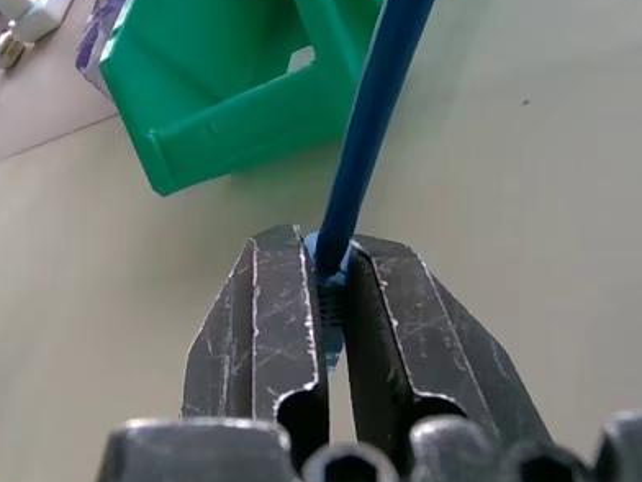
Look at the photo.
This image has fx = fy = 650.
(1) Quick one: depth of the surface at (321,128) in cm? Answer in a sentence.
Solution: The depth is 25.8 centimeters.
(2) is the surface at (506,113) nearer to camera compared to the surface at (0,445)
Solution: yes
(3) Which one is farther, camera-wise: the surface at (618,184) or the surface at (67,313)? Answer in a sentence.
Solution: I think the surface at (67,313).
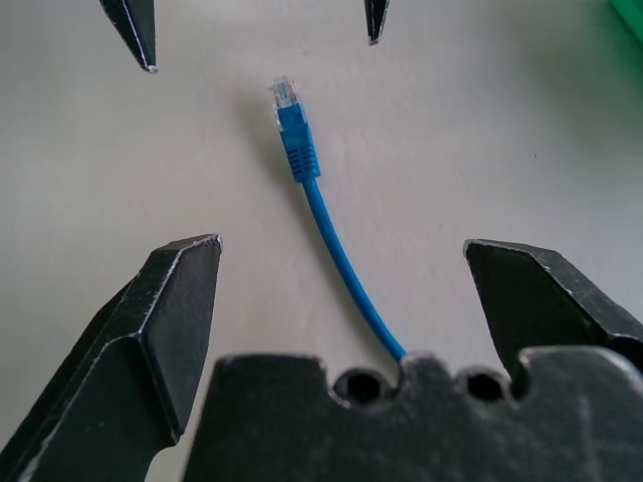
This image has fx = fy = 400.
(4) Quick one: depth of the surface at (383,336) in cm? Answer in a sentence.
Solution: The depth is 13.7 centimeters.
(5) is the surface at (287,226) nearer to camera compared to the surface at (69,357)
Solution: no
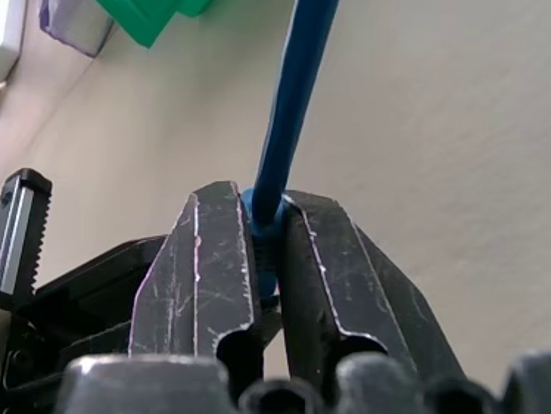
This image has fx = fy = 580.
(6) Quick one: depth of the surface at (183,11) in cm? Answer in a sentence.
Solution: The depth is 31.3 centimeters.
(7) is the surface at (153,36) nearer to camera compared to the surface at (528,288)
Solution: no
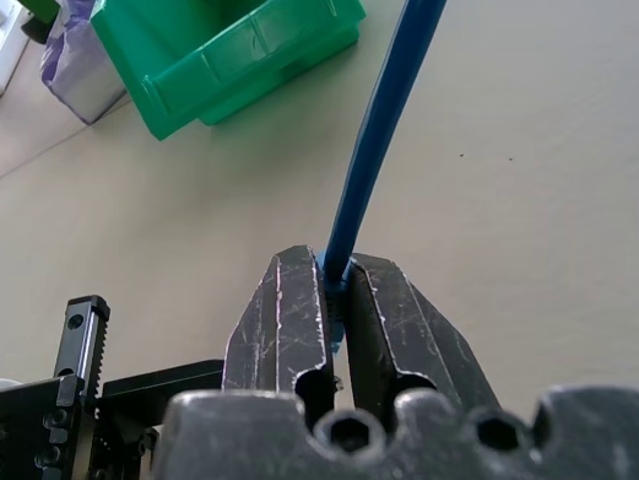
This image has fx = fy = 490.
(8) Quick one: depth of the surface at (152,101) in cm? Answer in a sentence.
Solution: The depth is 24.4 centimeters.
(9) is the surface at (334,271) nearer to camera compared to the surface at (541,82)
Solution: yes
